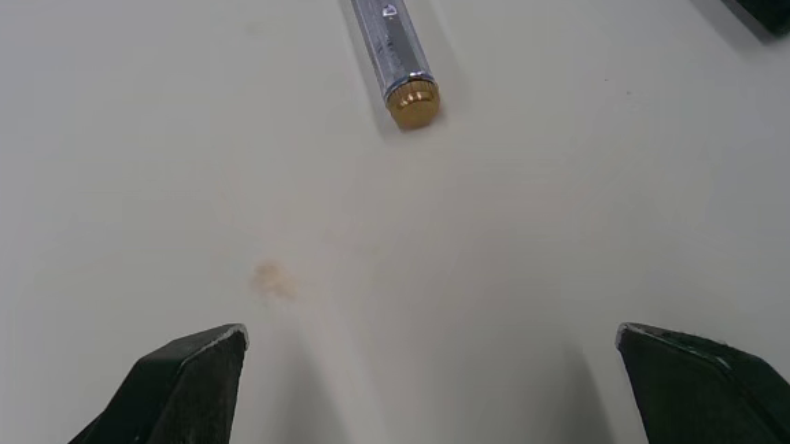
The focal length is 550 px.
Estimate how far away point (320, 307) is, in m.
0.136
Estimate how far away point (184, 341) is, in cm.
8.7
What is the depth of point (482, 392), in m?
0.121
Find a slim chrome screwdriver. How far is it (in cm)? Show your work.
Position in the image: (395, 34)
Edge pixels: (366, 50), (414, 30)
Size in the image = √((414 − 366)² + (50 − 30)²) = 52 px
Actual size ≈ 1.5 cm
Distance = focal length × actual size / size in the image = 550 × 1.5 / 52 = 15.9 cm
